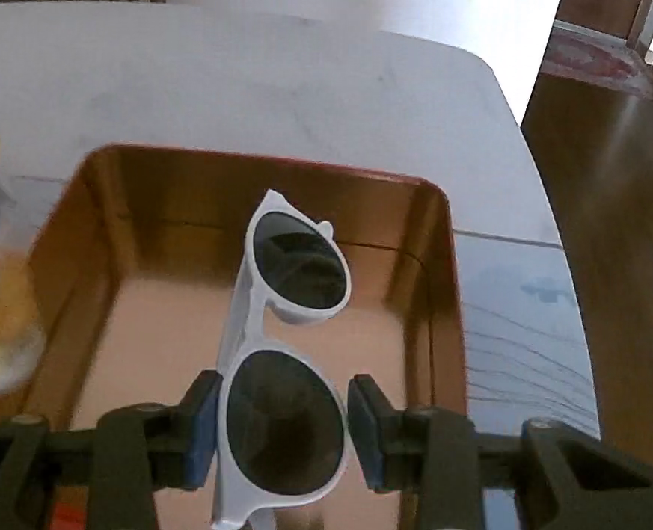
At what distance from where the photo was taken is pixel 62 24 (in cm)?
48.9

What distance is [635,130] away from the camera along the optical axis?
1.944 metres

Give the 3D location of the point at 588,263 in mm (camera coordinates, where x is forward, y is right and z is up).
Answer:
(1408, 718, 2)

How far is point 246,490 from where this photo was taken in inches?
4.64

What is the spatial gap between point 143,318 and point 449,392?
0.519ft

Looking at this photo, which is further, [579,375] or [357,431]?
[579,375]

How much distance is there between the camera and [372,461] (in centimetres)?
10.4

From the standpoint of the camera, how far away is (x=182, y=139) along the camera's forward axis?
373mm

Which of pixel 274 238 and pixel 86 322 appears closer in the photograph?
pixel 274 238

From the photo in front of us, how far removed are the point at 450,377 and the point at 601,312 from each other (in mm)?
1263

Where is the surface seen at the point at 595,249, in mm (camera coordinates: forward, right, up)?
(1452, 763, 42)

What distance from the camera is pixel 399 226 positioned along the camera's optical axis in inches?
11.38

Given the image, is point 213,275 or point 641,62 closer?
point 213,275

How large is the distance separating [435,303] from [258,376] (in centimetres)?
13.2

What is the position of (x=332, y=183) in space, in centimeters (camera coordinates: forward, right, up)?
(27.5, 0.3, 4.0)

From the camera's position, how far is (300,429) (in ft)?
0.441

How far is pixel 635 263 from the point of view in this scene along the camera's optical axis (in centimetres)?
143.6

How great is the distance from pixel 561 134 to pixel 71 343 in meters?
1.914

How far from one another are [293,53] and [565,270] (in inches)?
11.77

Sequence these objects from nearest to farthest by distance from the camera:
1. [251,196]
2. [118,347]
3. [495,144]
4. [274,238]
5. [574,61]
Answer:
[274,238] < [118,347] < [251,196] < [495,144] < [574,61]

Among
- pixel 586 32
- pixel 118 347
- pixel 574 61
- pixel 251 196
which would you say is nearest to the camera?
pixel 118 347

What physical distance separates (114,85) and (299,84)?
0.151 m

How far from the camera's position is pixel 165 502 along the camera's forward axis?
8.15 inches
